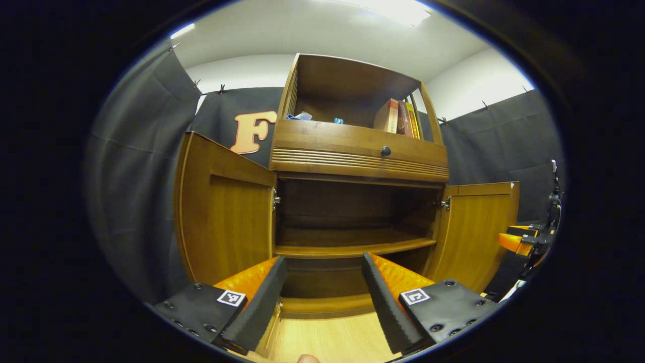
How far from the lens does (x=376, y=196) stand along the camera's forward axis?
0.77m

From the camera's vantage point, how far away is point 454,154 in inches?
40.97

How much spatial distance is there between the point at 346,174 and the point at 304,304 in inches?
21.53

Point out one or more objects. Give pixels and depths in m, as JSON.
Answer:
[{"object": "shoe cabinet", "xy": [359, 152], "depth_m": 0.379}, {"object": "small dark round knob", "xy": [385, 150], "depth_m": 0.377}]

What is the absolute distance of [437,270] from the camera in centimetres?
38.9

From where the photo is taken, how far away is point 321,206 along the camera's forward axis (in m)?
0.73

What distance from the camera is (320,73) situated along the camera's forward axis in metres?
0.58

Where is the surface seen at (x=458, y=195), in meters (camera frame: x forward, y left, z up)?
(0.382, -0.439, -0.044)

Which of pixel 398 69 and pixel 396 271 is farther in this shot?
pixel 398 69

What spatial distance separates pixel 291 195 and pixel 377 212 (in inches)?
17.13

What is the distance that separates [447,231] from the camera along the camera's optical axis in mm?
401

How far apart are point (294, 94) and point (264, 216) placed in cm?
61.1

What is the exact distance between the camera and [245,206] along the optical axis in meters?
0.22

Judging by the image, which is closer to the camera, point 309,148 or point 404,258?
point 309,148

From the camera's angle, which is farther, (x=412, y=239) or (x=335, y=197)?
(x=335, y=197)

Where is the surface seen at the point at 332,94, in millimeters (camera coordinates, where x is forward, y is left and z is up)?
(743, -54, 545)

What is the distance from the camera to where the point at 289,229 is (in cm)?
66.9

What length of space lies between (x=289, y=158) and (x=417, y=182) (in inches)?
14.26
